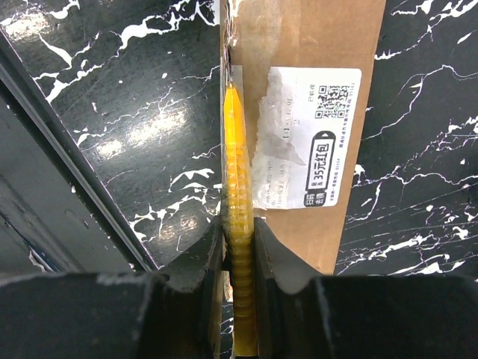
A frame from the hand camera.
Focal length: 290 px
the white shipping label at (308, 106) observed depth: 14 centimeters
